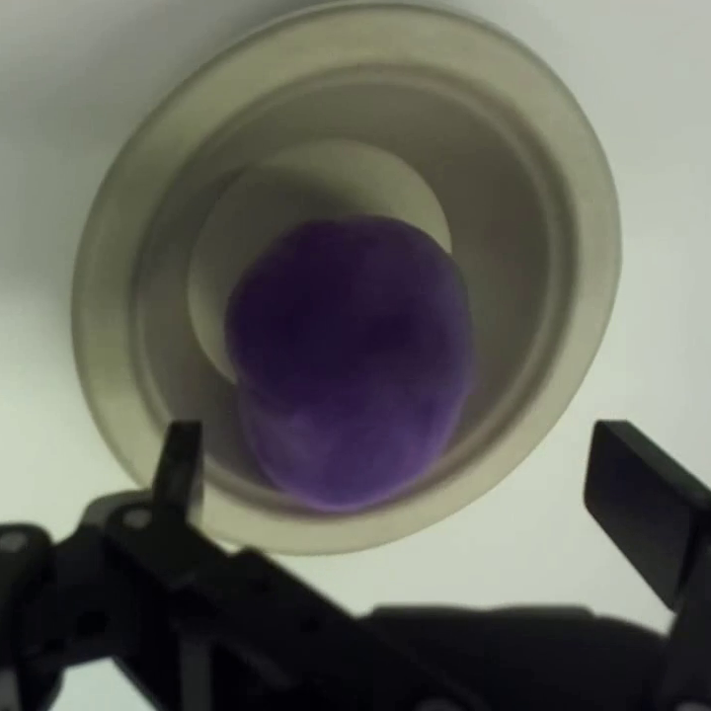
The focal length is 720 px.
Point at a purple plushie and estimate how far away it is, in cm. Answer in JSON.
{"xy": [350, 312], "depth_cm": 17.3}
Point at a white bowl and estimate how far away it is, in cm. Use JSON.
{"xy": [398, 77], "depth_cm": 18.6}
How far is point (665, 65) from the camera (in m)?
0.23
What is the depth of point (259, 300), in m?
0.18
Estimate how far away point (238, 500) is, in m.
0.21
